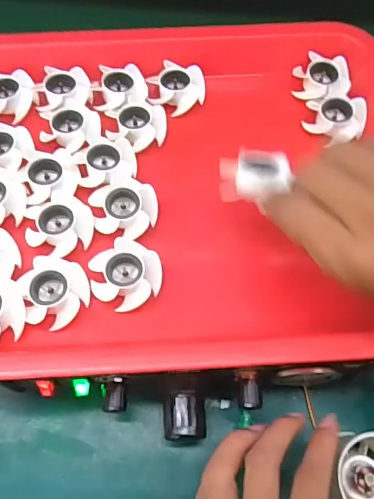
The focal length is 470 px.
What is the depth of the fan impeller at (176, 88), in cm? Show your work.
Edges: (145, 81), (205, 81)
Actual size ≈ 4.6 cm
Apparent size = 205 - 145 = 60 px
Depth = focal length · actual size / apparent size = 470 · 4.6 / 60 = 36.0 cm
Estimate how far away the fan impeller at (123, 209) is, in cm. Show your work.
Edges: (88, 203), (158, 203)
Actual size ≈ 4.7 cm
Apparent size = 158 - 88 = 70 px
Depth = focal length · actual size / apparent size = 470 · 4.7 / 70 = 31.6 cm
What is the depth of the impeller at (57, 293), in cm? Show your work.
Edges: (52, 255), (52, 331)
Actual size ≈ 4.7 cm
Apparent size = 331 - 255 = 76 px
Depth = focal length · actual size / apparent size = 470 · 4.7 / 76 = 29.1 cm
